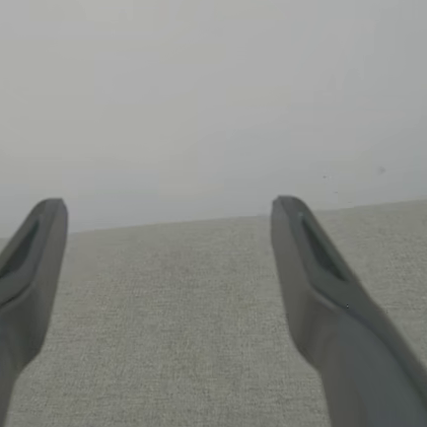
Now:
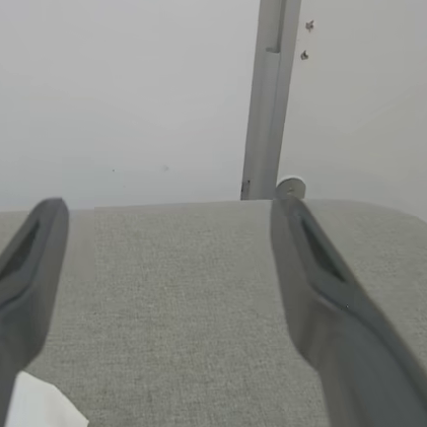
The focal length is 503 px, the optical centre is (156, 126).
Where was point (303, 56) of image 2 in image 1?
out of view
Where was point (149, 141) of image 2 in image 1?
[362, 142]
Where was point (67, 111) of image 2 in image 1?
[275, 117]
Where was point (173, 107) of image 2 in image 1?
[387, 103]
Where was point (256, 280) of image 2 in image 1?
out of view
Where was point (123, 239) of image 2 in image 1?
[367, 235]
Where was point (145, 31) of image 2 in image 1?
[352, 28]
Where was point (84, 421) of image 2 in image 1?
hidden
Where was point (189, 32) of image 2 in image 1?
[400, 24]
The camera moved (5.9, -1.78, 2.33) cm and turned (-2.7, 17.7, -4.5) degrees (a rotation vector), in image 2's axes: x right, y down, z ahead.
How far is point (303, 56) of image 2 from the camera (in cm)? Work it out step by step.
In image 1: out of view, so can't triangulate
Estimated depth ≈ 67.8 cm
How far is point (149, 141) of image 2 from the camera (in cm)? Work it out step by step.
In image 1: (362, 142)
Lens distortion: small
Without the rotation = (362, 142) rotated by (2.7, -17.7, 4.5) degrees = (195, 127)
Parallax in x = 195 − 149 = 46 px
Pixels from centre = 195 − 156 = 39 px
Depth = (focal length × move right − pixels from centre × move ahead) / parallax = (503 × 5.9 − 39 × 2.33) / 46 = (2967.7 − 90.87) / 46 = 2876.83 / 46 = 62.5 cm
